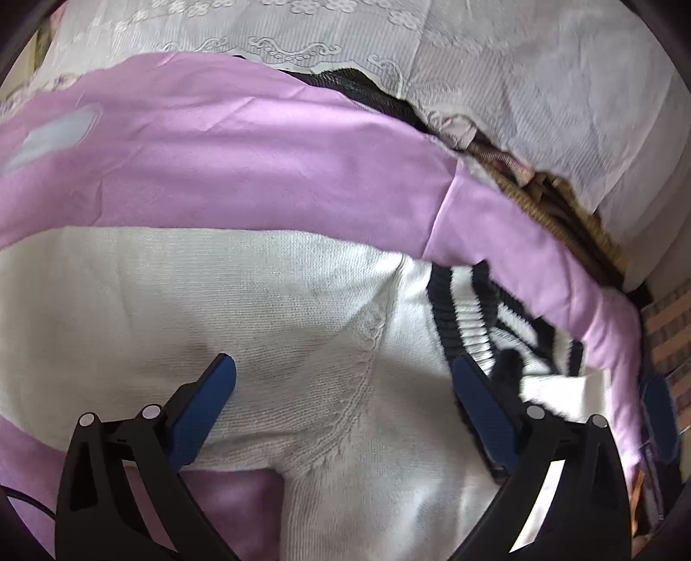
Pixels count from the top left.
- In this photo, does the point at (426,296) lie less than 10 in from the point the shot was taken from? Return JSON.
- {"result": true}
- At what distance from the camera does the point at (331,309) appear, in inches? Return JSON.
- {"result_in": 6}
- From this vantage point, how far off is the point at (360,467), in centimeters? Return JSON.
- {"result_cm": 10}
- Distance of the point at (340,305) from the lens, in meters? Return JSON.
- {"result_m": 0.16}
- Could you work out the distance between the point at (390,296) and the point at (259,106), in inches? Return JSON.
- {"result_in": 9}
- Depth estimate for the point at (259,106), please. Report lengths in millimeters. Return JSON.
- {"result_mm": 228}
